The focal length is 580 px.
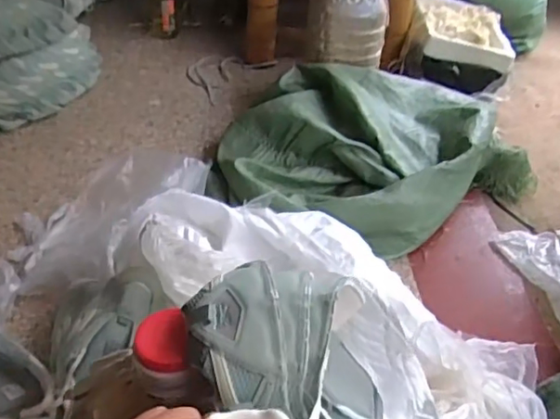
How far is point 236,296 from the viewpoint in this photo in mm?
475

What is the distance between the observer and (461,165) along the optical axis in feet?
3.918

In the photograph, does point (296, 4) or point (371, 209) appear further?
point (296, 4)

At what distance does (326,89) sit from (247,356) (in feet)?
3.395

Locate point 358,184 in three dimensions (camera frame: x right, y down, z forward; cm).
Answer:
(16.7, -5.5, 124.1)

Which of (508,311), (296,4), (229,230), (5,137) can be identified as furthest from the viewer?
(296,4)

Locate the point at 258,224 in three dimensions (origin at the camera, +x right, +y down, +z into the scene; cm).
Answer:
(-3.5, 2.5, 95.9)

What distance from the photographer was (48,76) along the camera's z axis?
4.714 feet

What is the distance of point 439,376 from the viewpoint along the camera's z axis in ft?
2.456

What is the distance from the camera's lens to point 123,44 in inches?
73.02

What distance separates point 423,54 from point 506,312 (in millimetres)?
898

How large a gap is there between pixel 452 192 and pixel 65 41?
105.6 centimetres

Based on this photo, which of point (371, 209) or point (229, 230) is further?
point (371, 209)

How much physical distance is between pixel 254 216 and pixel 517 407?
18.85 inches

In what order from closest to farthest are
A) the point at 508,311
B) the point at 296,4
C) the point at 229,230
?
the point at 229,230 < the point at 508,311 < the point at 296,4

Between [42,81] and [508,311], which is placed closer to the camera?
[508,311]

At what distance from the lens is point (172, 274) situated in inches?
29.33

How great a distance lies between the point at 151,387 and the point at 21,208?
2.839ft

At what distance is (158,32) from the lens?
1928 millimetres

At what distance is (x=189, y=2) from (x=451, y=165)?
3.956ft

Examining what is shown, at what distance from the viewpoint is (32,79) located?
141.6 centimetres

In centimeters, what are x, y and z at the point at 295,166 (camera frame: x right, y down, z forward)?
(3.5, -9.5, 127.3)

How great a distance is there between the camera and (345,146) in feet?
4.081
